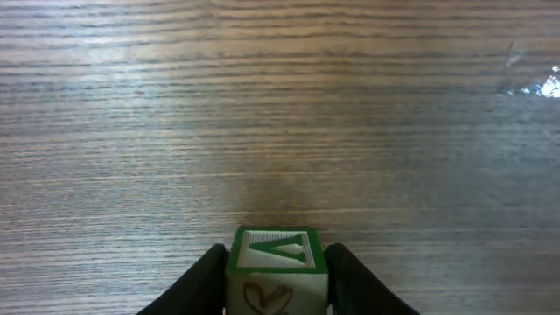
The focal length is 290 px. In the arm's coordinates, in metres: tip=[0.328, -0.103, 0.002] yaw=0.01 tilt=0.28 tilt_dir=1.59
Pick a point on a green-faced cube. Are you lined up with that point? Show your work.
Green-faced cube: pixel (277, 249)
Where the gripper would land: (278, 258)
Gap right in the picture ≈ 0.000 m
Gap up in the picture ≈ 0.005 m
Picture right, in the arm's axes = (cos(yaw), sin(yaw)) = (cos(0.01), sin(0.01)) = (1.000, 0.010)
Picture up, in the arm's axes = (-sin(yaw), cos(yaw)) = (-0.010, 1.000)
Move = gap right × picture right + gap up × picture up = 0.000 × (1.000, 0.010) + 0.005 × (-0.010, 1.000) = (0.000, 0.005) m
New position = tip + move = (0.328, -0.103) + (0.000, 0.005) = (0.328, -0.098) m
Length of the move = √(0.000² + 0.005²) = 0.005 m
Lined up (within 0.02 m)? 0.005 < 0.02, so yes
